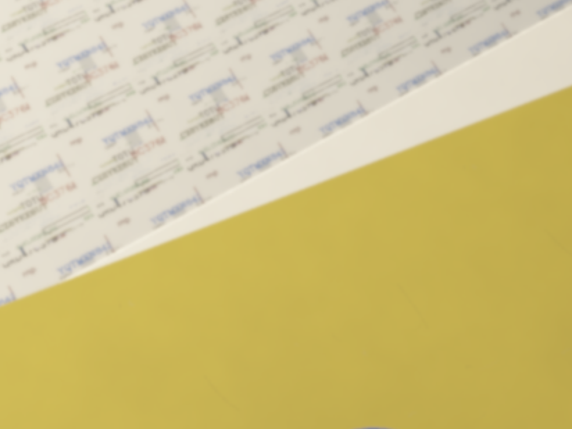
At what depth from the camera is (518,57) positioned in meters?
0.525

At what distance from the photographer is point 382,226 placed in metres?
0.476

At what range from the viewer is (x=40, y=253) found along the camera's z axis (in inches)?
51.68

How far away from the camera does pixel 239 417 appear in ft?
1.417

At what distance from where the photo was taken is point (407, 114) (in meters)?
0.505

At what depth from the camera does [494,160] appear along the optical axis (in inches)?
19.57

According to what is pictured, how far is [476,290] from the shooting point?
46.6cm
